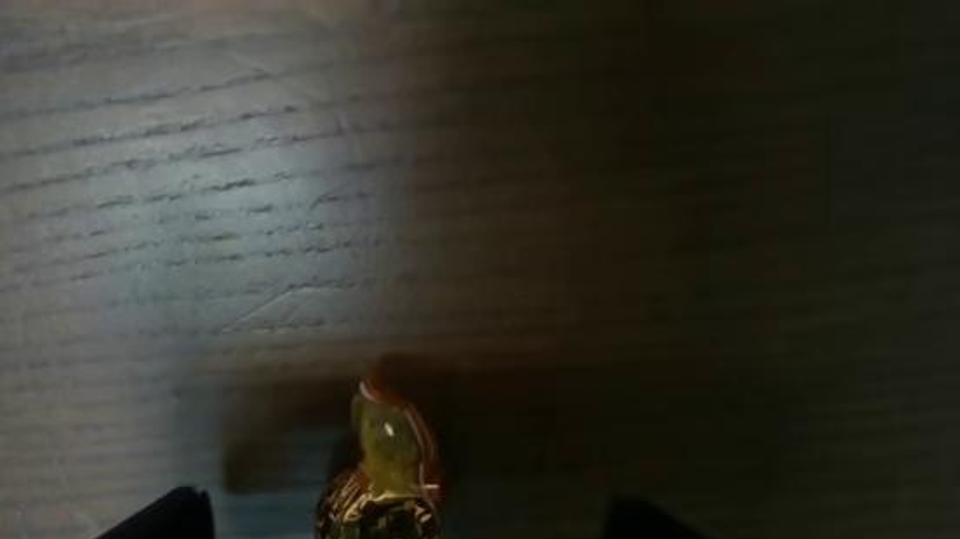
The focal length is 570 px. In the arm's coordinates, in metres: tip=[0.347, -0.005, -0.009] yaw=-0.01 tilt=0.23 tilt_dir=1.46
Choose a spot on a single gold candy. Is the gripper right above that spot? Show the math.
Single gold candy: pixel (380, 524)
Going straight down, the gripper lands at: (416, 493)
Offset right in the image ≈ -0.006 m
Offset up in the image ≈ 0.001 m
Image right, in the arm's axes = (cos(yaw), sin(yaw)) = (cos(-0.01), sin(-0.01)) = (1.000, -0.010)
Image up, in the arm's axes = (-sin(yaw), cos(yaw)) = (0.010, 1.000)
Move = offset right × image right + offset up × image up = -0.006 × (1.000, -0.010) + 0.001 × (0.010, 1.000) = (-0.006, 0.001) m
Goal = tip + move = (0.347, -0.005) + (-0.006, 0.001) = (0.341, -0.004) m
Distance to move = √((-0.006)² + 0.001²) = 0.006 m
Lined up (within 0.02 m)? 0.006 < 0.02, so yes
